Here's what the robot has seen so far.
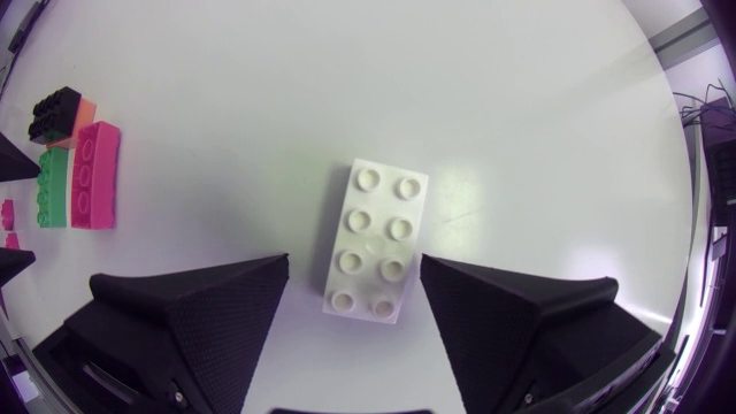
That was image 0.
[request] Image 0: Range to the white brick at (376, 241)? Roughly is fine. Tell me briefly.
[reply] Maybe 4in.
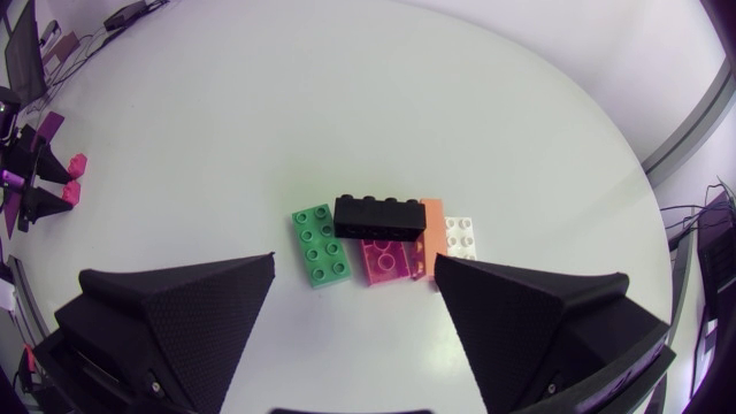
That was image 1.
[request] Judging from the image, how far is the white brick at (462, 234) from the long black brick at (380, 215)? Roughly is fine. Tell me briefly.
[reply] About 3in, straight-line.
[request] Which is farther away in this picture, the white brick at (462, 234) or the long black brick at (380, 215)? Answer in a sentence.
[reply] That's the white brick.
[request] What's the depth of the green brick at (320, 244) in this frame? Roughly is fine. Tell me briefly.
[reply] Maybe 8in.
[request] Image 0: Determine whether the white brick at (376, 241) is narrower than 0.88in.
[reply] No.
